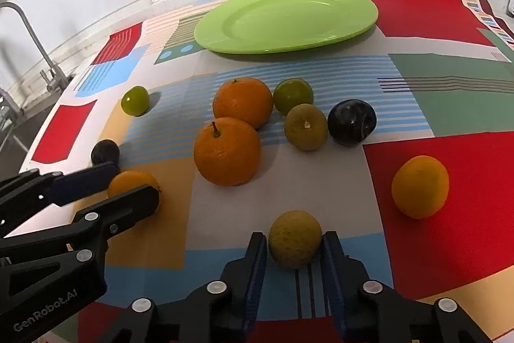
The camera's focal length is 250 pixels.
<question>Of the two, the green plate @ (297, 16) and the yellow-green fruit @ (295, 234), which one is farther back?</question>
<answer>green plate</answer>
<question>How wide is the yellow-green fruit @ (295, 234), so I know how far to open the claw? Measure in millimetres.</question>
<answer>23</answer>
